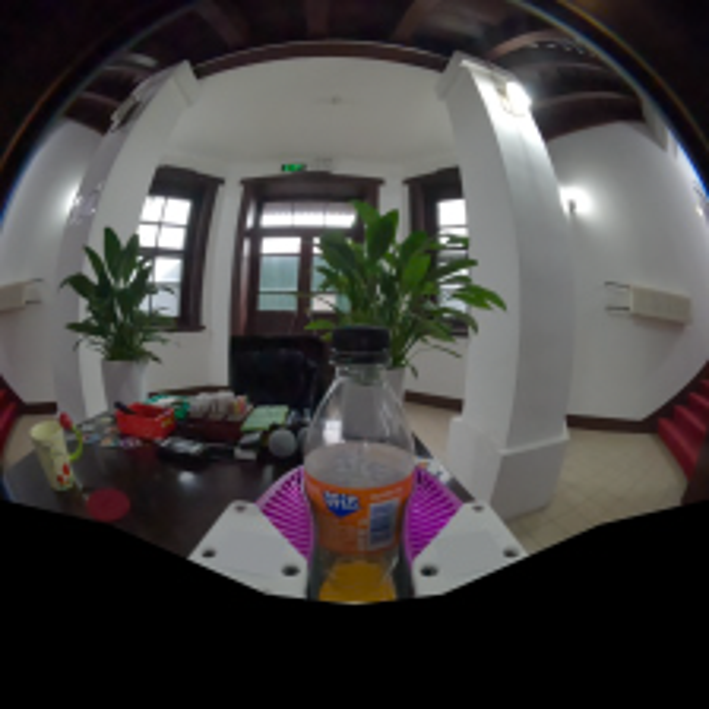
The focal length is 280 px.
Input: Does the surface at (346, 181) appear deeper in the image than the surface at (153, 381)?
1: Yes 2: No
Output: 1
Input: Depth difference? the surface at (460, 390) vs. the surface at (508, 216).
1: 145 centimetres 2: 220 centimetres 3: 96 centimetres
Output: 2
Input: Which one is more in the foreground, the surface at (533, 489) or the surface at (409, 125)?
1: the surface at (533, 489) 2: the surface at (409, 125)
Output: 1
